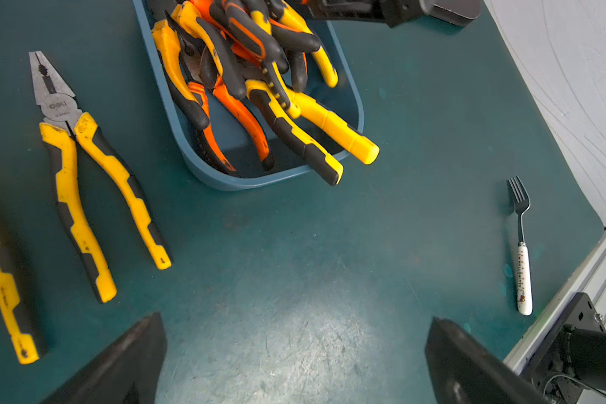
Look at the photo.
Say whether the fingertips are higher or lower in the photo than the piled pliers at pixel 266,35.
The fingertips are lower in the photo.
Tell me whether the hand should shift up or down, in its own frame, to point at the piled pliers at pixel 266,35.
In the gripper's frame, pointing straight at the piled pliers at pixel 266,35 requires the gripper to move up.
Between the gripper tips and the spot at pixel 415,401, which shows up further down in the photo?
In the photo, the spot at pixel 415,401 appears further down.
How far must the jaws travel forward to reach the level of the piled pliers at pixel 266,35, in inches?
6.1 in ahead.
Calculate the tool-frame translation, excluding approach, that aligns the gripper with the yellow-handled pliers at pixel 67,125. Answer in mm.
Go 165 mm to the left and 28 mm up.
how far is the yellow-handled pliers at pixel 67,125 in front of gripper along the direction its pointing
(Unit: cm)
13.2 cm more.
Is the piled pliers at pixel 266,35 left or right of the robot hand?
For the piled pliers at pixel 266,35, it's left.
